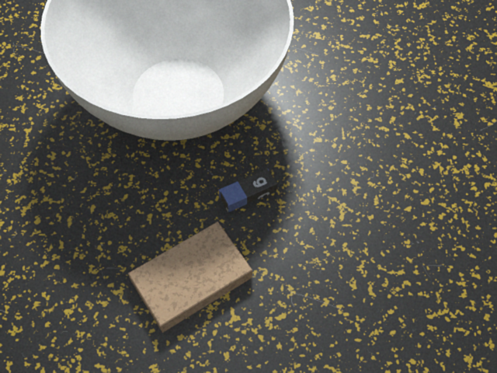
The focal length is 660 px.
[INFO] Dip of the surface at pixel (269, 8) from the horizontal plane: 70°
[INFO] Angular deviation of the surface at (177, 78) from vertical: 90°
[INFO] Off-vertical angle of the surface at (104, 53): 37°
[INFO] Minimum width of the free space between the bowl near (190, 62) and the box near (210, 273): 77 mm
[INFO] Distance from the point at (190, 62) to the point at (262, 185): 171 mm
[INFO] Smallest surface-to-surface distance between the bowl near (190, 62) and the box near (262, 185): 51 mm
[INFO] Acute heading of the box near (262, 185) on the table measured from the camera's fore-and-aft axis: 62°
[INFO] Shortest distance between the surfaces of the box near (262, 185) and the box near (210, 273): 20 mm
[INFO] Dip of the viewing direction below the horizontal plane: 60°
